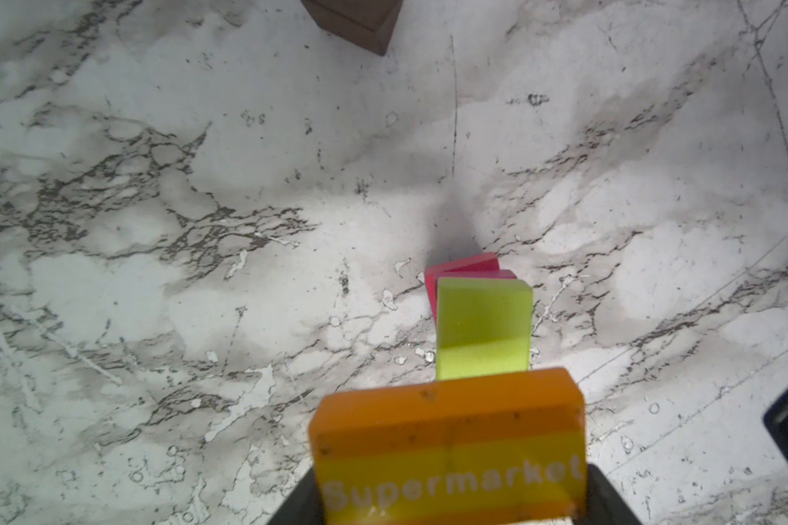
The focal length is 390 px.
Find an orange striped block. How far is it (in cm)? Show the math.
Position in the image: (452, 453)
Endpoints: (315, 471), (584, 440)
Size in pixels = √((584 − 315)² + (471 − 440)²) = 271 px
True size ≈ 5.6 cm
Depth = focal length × true size ÷ size in pixels = 390 × 5.6 ÷ 271 = 8.1 cm
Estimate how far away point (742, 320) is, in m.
0.194
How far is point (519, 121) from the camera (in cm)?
17.2
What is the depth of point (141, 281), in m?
0.175
